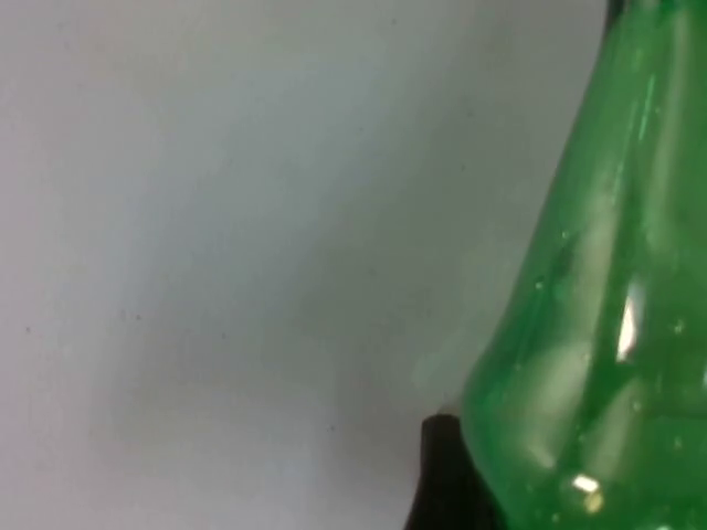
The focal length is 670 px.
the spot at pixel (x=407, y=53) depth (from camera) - 108 millimeters
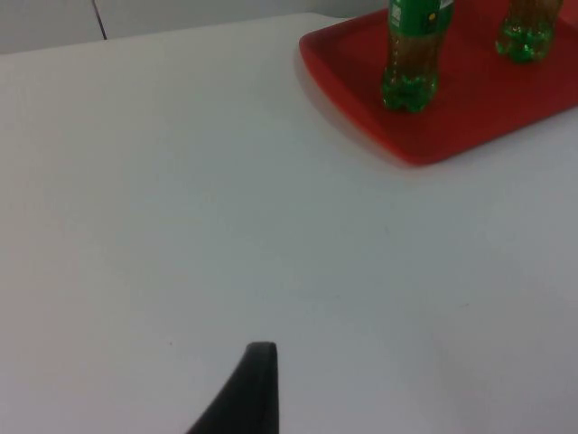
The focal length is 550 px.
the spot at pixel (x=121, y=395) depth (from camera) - 417 millimeters
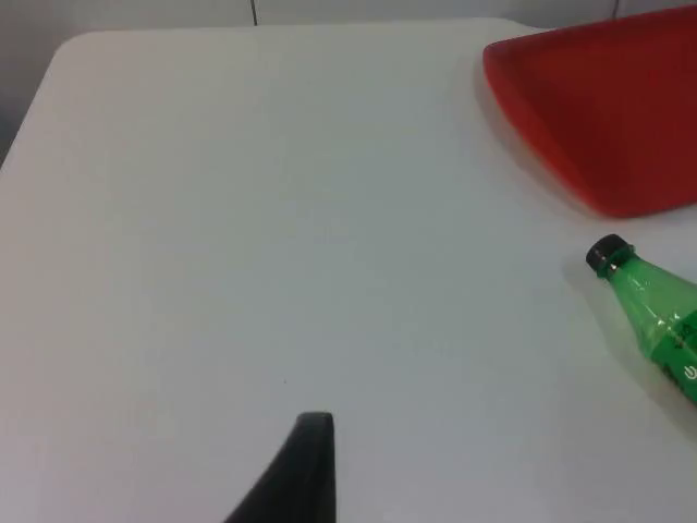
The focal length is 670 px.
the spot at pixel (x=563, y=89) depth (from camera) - 652 millimeters
